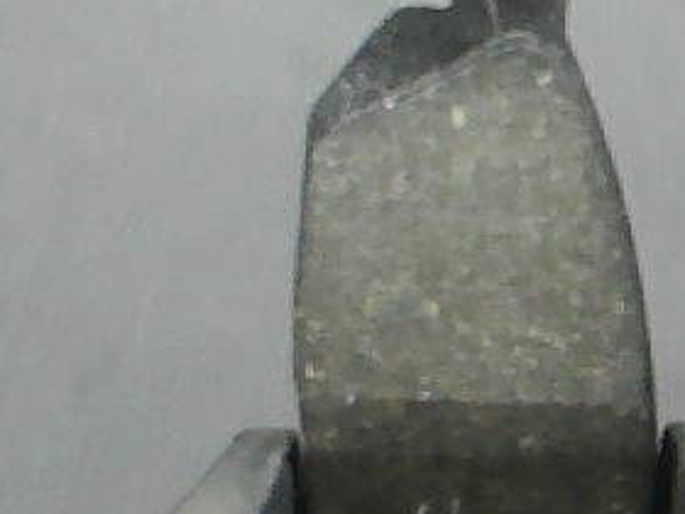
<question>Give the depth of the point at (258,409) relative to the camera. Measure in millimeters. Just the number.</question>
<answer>374</answer>
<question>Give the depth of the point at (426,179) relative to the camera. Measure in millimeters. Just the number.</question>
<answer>119</answer>
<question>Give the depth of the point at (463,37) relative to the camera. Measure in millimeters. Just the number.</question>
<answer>127</answer>
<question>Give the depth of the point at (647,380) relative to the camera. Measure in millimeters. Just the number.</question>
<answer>112</answer>
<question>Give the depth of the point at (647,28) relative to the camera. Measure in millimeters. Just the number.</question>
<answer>484</answer>
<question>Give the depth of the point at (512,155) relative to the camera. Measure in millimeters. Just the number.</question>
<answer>119</answer>
